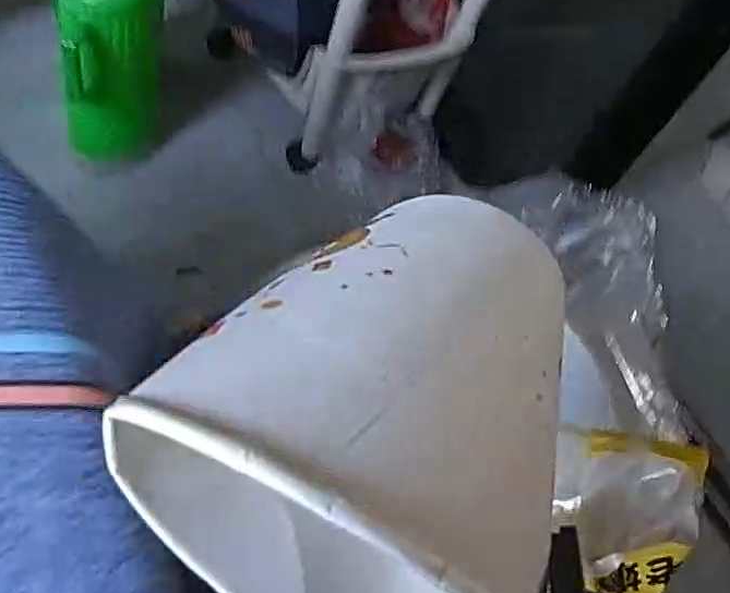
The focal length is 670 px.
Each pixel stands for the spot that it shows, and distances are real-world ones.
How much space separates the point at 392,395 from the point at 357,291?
0.02 meters

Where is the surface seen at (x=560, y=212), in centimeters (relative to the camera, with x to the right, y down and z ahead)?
(22.5, -10.2, 76.2)

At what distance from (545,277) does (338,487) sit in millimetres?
75

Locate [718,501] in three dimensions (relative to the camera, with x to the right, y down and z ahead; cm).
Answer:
(49.8, 29.2, 83.0)

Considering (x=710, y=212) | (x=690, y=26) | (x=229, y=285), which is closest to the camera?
(x=690, y=26)

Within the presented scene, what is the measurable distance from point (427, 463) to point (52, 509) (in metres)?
0.10

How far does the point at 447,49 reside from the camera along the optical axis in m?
0.84

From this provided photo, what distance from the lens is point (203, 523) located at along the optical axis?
124mm

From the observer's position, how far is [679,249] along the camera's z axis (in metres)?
1.10

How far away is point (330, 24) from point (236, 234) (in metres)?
0.29

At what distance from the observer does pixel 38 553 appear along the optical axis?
13.7 cm

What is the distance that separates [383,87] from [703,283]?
663 millimetres

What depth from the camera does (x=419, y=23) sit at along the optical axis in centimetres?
84.9

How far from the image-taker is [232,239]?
0.86m

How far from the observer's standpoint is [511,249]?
5.30 inches

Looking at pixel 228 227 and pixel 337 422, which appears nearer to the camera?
pixel 337 422

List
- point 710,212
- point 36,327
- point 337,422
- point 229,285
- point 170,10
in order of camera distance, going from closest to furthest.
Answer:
point 337,422 → point 36,327 → point 229,285 → point 170,10 → point 710,212

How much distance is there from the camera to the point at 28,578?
0.436 feet

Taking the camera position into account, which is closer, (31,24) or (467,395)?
(467,395)

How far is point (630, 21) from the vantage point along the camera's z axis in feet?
2.16

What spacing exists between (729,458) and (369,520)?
1008mm

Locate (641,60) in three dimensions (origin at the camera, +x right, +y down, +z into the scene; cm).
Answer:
(28.9, -27.1, 66.8)

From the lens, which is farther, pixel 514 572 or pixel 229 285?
pixel 229 285
